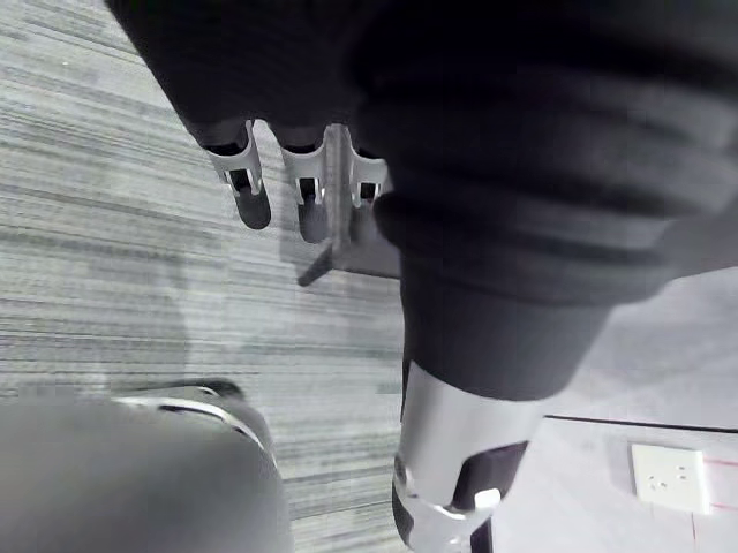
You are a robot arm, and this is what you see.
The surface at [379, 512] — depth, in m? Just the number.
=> 0.695
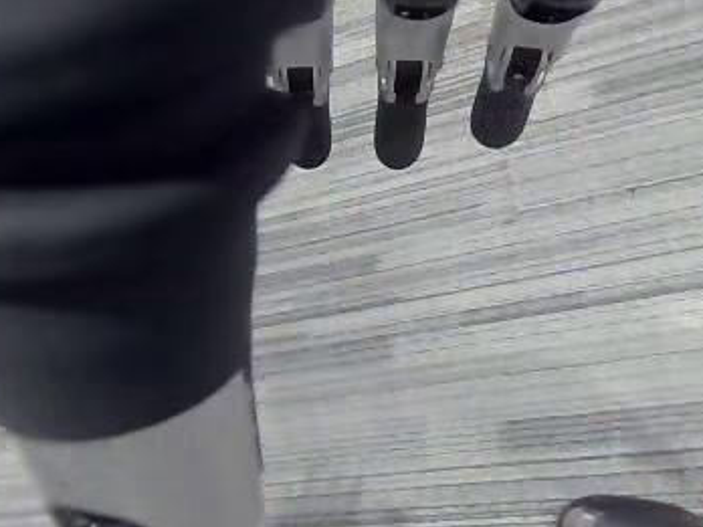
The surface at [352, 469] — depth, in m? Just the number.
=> 0.636
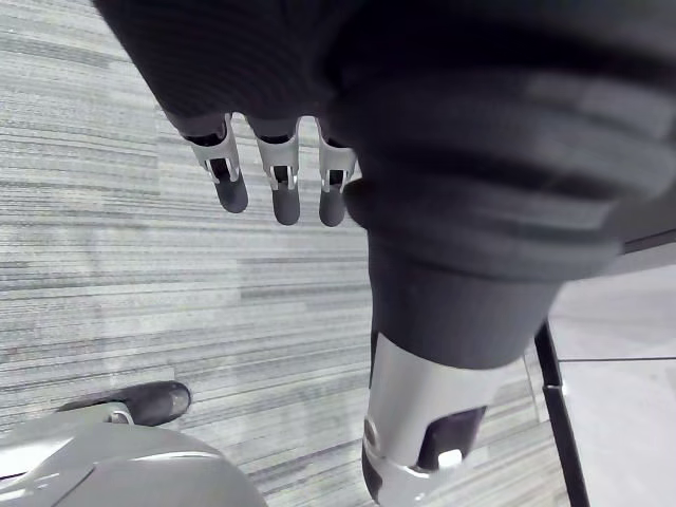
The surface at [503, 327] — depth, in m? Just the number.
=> 0.060
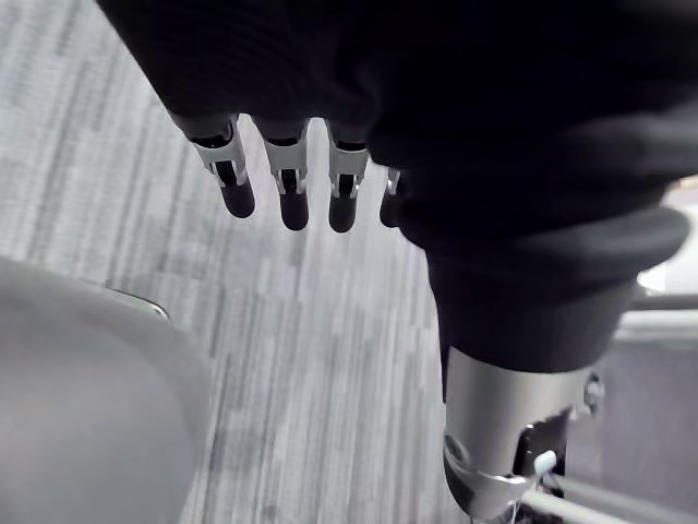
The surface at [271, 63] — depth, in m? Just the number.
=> 0.068
